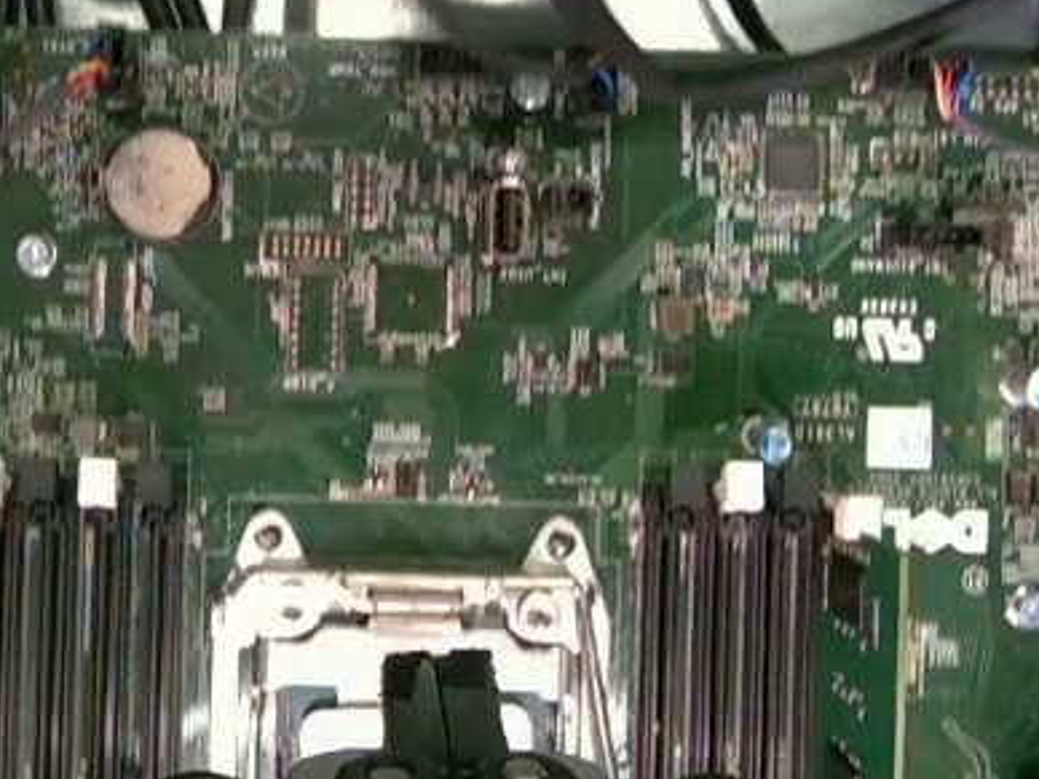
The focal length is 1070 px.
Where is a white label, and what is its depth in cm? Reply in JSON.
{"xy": [898, 429], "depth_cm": 20.8}
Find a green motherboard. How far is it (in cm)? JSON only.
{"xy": [844, 378], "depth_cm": 20.8}
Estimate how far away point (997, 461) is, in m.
0.208
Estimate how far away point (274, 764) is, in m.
0.197
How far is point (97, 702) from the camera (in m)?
0.201
